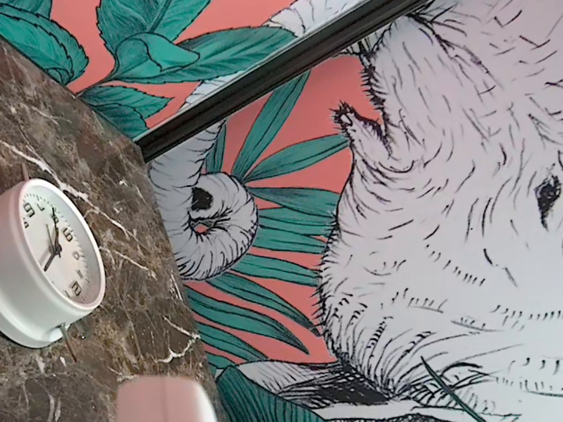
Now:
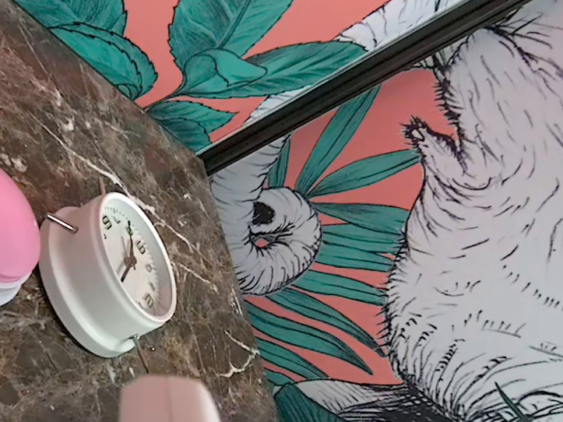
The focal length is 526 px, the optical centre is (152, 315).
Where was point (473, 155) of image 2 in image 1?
[397, 139]
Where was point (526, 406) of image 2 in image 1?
[448, 377]
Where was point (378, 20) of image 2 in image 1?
[306, 6]
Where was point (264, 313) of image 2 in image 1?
[204, 297]
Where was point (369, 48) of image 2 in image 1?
[298, 34]
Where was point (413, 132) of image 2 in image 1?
[342, 117]
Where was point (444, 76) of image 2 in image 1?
[369, 62]
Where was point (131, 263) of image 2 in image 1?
[56, 251]
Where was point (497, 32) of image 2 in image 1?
[417, 19]
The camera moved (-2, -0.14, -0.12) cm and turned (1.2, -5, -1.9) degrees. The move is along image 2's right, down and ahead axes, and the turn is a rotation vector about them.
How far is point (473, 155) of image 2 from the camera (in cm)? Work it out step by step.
Match in image 1: (397, 139)
Lens distortion: small, but non-square pixels can throw off triangulation
Estimated depth ≈ 70.8 cm
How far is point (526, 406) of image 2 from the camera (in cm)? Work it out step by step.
Match in image 1: (448, 377)
Lens distortion: small, but non-square pixels can throw off triangulation
Estimated depth ≈ 65.4 cm
